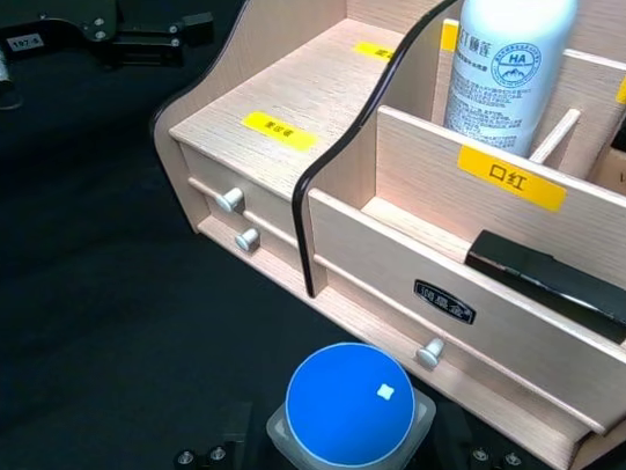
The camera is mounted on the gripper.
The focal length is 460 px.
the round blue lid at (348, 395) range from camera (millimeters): 191
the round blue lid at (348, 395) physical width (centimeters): 5.3
